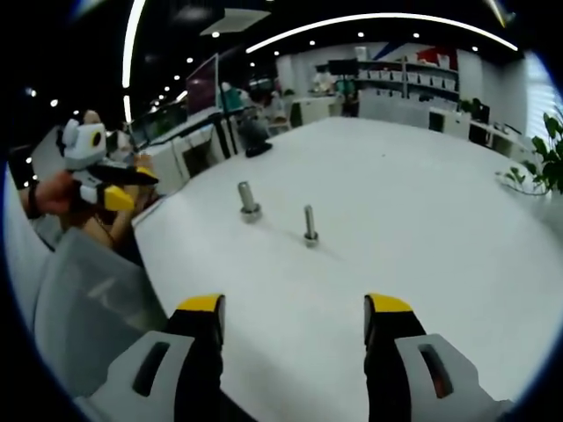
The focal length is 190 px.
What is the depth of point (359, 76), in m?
3.324
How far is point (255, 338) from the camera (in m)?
0.160
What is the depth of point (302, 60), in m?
3.568
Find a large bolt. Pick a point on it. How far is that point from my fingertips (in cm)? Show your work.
Where the fingertips would meet: at (293, 300), depth ≈ 12.5 cm
Large bolt: at (248, 200), depth ≈ 30.1 cm
Ahead = object depth − fingertip depth = 30.1 − 12.5 = 17.6 cm
Right of the fingertips ≈ -6.8 cm
Down from the fingertips ≈ -8.5 cm
Total distance = √(ahead² + right² + down²) = √(17.6² + (-6.8)² + (-8.5)²) = 20.7 cm
